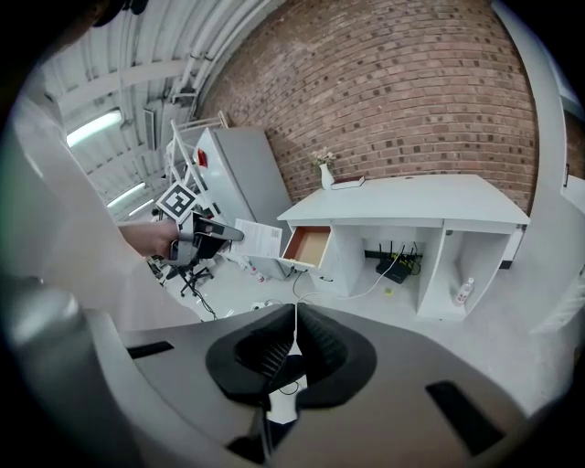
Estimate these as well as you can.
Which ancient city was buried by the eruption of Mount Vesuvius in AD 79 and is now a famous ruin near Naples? The city was Pompeii.
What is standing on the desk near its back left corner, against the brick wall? It is a white vase holding some small, light-coloured flowers.
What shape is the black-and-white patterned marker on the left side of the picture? The marker is square.
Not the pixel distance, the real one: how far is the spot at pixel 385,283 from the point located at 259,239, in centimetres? 116.0
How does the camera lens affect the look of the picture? The wide fisheye lens bends the scene and leaves the corners dark.
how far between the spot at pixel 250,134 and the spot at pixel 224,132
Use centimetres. 26.6
